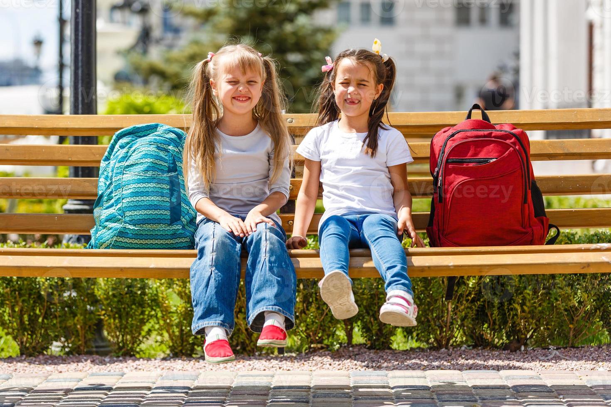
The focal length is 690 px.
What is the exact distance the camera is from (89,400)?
3217mm

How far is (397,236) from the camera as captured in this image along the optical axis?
3.28 m

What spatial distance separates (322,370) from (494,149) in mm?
1471

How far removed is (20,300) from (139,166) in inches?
46.0

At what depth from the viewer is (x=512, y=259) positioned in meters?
2.90

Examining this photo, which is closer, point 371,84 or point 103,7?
point 371,84

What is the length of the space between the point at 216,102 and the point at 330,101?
0.61 metres

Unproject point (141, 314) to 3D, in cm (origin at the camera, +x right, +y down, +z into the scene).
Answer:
(-95, 65, 402)

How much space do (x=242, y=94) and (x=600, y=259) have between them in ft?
5.92

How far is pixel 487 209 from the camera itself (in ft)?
10.7

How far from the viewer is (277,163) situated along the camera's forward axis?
3.45 metres

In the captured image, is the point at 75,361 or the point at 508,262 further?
the point at 75,361

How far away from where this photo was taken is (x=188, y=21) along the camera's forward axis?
38406 millimetres

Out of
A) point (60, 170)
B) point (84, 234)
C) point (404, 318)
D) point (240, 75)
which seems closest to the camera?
point (404, 318)

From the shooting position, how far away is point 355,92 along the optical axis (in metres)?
3.47

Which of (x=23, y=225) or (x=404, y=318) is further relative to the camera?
(x=23, y=225)

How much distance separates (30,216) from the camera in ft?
12.5

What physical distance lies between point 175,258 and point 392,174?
1.17 metres

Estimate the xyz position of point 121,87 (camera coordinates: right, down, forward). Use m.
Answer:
(-6.65, -4.17, 24.95)

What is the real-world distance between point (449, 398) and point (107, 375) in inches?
70.5

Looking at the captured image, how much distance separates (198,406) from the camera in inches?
123

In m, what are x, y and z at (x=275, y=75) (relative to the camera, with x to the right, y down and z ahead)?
(-0.16, -0.67, 3.63)

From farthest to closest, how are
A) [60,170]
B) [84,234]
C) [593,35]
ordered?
1. [593,35]
2. [60,170]
3. [84,234]
